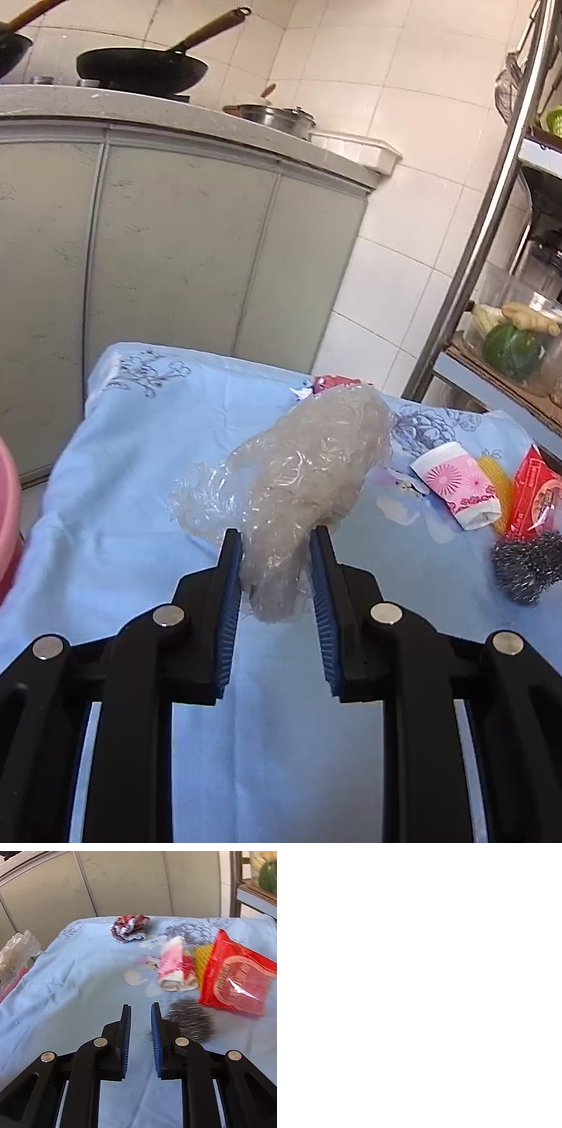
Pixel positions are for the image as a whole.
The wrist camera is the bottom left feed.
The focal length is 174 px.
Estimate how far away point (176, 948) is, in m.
0.238
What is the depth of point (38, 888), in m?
0.609
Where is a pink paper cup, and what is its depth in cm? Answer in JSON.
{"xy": [173, 967], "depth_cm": 21.9}
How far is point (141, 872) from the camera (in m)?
0.747
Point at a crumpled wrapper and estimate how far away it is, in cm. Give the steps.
Pixel: (130, 926)
Opposite edges: (110, 929), (145, 928)
Size in pixels = sqrt((145 - 110)^2 + (929 - 928)^2) = 35 px
True size ≈ 6.7 cm
Depth = focal length * true size / size in pixels = 174 * 6.7 / 35 = 33.3 cm
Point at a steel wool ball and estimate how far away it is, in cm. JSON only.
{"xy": [189, 1022], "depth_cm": 19.0}
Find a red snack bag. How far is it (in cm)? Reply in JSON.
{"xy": [238, 984], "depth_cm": 15.9}
